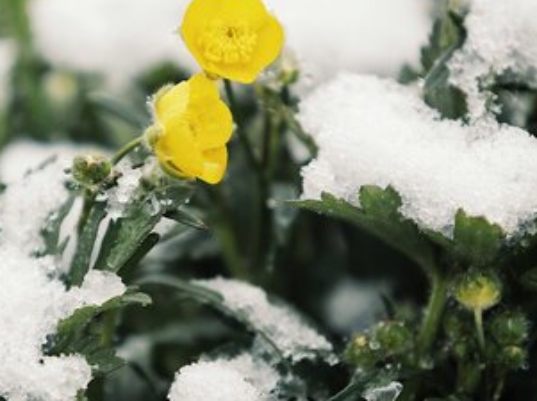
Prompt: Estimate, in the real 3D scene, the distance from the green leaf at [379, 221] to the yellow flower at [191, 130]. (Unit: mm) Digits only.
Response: 43

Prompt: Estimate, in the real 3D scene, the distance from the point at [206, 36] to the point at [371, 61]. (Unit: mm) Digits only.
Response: 90

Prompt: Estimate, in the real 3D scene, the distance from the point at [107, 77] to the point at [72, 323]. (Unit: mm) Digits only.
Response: 127

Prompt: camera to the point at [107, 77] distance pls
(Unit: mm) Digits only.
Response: 427

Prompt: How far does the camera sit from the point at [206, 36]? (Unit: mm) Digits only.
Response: 316

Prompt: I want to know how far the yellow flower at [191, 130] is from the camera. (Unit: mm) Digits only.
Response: 311

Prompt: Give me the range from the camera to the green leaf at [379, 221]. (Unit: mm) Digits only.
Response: 320

